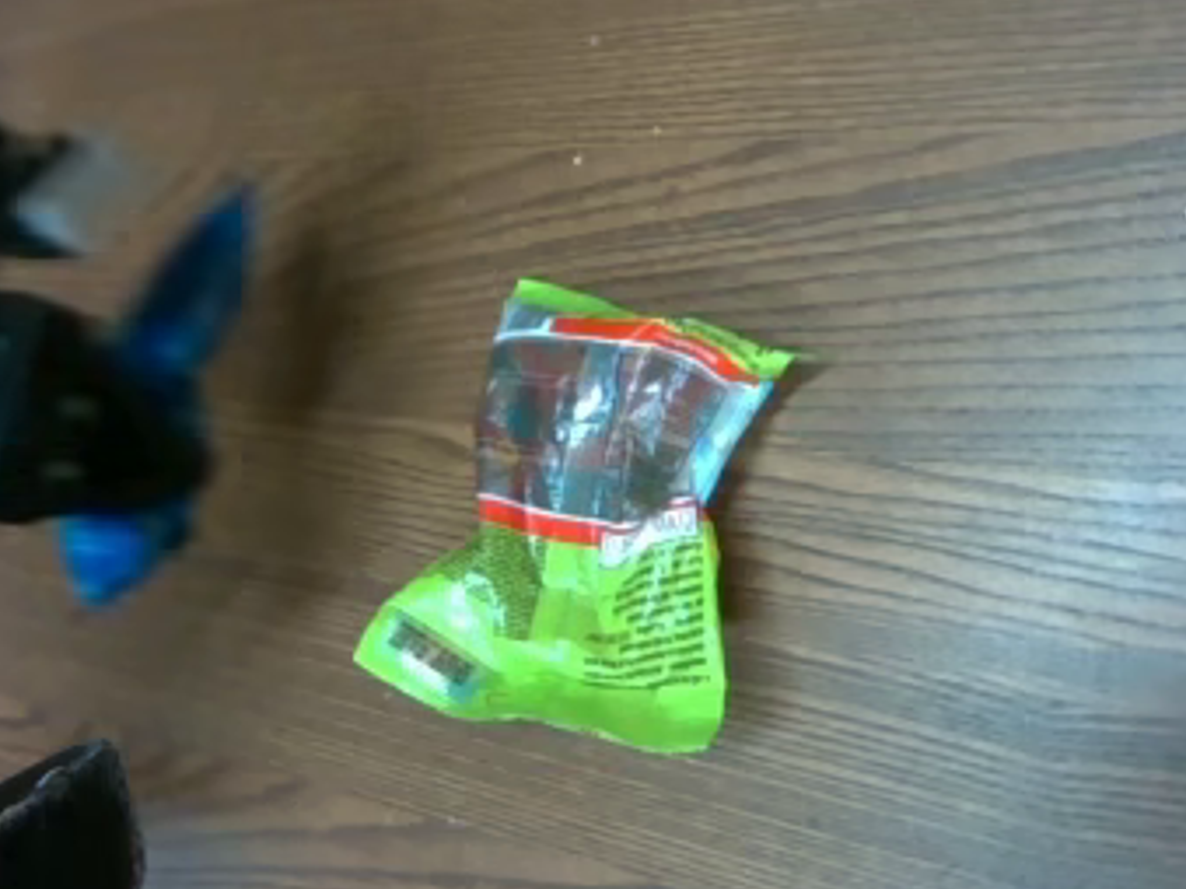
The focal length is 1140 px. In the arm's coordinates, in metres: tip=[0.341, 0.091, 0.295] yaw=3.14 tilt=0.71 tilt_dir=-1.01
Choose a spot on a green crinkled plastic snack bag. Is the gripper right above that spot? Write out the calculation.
Green crinkled plastic snack bag: pixel (554, 628)
Going straight down, the gripper lands at: (1071, 630)
Error right in the picture ≈ -0.170 m
Error up in the picture ≈ -0.002 m
Picture right, in the arm's axes = (cos(yaw), sin(yaw)) = (cos(3.14), sin(3.14)) = (-1.000, 0.002)
Picture up, in the arm's axes = (-sin(yaw), cos(yaw)) = (-0.002, -1.000)
Move = error right × picture right + error up × picture up = -0.170 × (-1.000, 0.002) + (-0.002) × (-0.002, -1.000) = (0.170, 0.002) m
Target = tip + move = (0.341, 0.091) + (0.170, 0.002) = (0.511, 0.093) m
Length of the move = √(0.170² + 0.002²) = 0.170 m
Lined up (within 0.02 m)? 0.170 ≥ 0.02, so no
